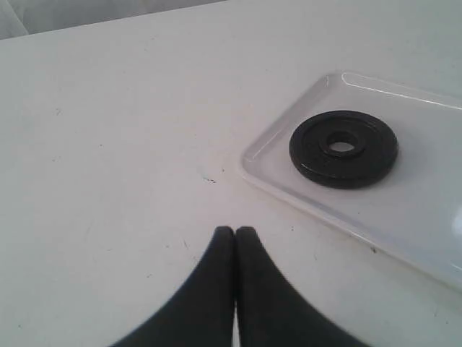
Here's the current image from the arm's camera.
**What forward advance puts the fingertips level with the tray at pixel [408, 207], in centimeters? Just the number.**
14.1

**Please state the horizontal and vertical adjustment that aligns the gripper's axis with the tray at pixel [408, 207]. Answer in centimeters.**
13.4 right and 5.9 down

